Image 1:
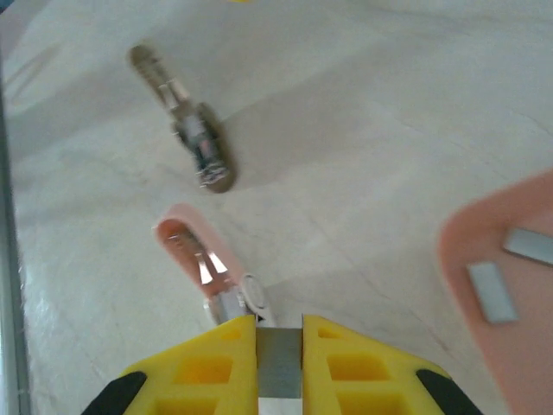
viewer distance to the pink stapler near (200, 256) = 18.6 centimetres
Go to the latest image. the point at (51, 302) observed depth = 28.0 centimetres
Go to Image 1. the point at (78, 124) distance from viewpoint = 33.6 centimetres
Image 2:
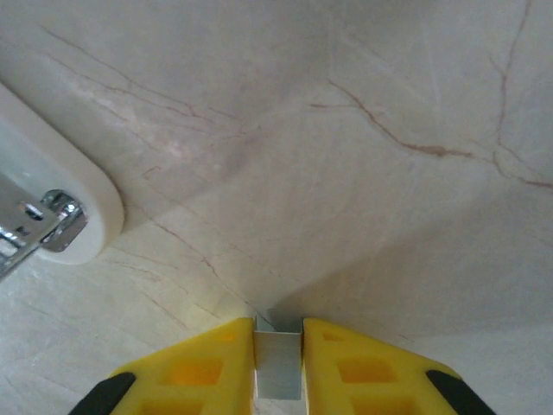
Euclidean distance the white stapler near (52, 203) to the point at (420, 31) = 7.6 centimetres
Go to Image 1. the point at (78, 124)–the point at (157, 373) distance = 34.1 centimetres
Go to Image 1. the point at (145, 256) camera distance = 25.3 centimetres
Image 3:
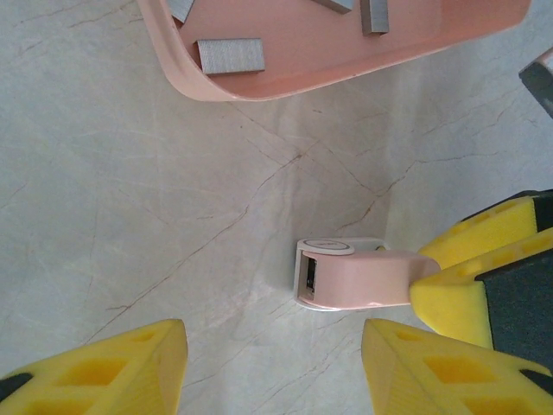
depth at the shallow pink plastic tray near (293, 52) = 14.8 centimetres
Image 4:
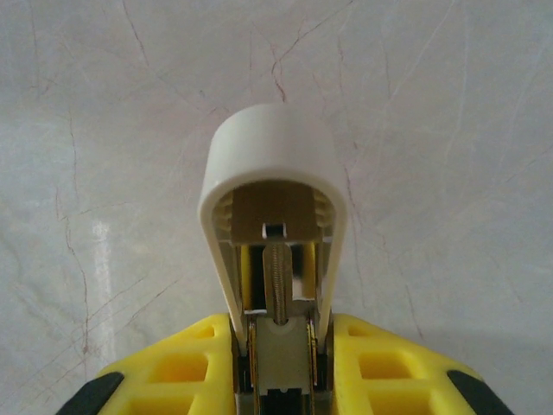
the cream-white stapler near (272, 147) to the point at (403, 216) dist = 8.2 centimetres
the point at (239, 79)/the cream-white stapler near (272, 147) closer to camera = the cream-white stapler near (272, 147)
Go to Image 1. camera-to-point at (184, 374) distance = 7.1 centimetres
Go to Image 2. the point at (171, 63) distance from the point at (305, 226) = 4.2 centimetres
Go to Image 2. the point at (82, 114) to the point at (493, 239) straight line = 8.9 centimetres
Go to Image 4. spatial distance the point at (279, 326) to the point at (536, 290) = 9.0 centimetres
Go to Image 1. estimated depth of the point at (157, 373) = 6.4 centimetres
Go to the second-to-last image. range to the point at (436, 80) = 20.1 centimetres
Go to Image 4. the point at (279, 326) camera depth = 8.2 centimetres
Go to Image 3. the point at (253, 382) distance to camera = 16.1 centimetres
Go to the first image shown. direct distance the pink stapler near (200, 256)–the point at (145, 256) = 8.8 centimetres
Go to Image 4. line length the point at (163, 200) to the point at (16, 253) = 5.6 centimetres
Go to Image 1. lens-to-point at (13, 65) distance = 43.1 centimetres
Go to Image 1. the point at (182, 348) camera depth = 7.3 centimetres
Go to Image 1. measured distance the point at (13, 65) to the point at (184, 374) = 52.5 centimetres
